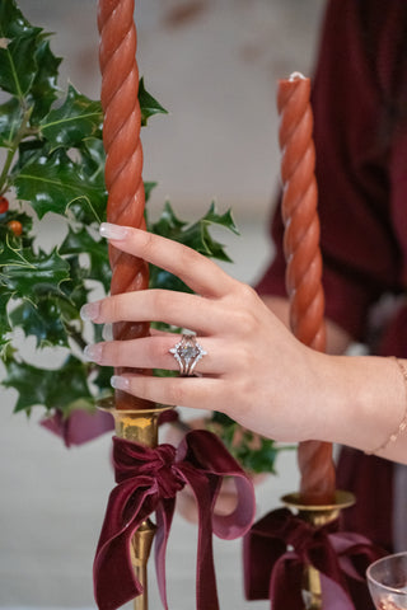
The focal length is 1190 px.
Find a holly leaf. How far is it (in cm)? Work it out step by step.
Position in the image: (56, 184)
Edge pixels: (15, 170), (104, 201)
Size in the image = sqrt((104 - 15)^2 + (201 - 170)^2) = 94 px
Physical size ≈ 5.2 cm
Depth = focal length * physical size / size in the image = 1190 * 5.2 / 94 = 65.8 cm
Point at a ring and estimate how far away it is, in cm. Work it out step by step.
Position in the image: (187, 353)
Edge pixels: (186, 376), (188, 334)
Size in the image = sqrt((188 - 186)^2 + (376 - 334)^2) = 42 px
Physical size ≈ 2.3 cm
Depth = focal length * physical size / size in the image = 1190 * 2.3 / 42 = 65.2 cm
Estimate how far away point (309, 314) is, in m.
0.763
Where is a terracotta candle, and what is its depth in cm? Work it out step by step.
Position in the image: (304, 261)
Edge pixels: (293, 78), (319, 501)
Size in the image = sqrt((319 - 293)^2 + (501 - 78)^2) = 424 px
Physical size ≈ 27.2 cm
Depth = focal length * physical size / size in the image = 1190 * 27.2 / 424 = 76.3 cm
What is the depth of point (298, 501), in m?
0.768
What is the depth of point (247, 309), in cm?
66.8
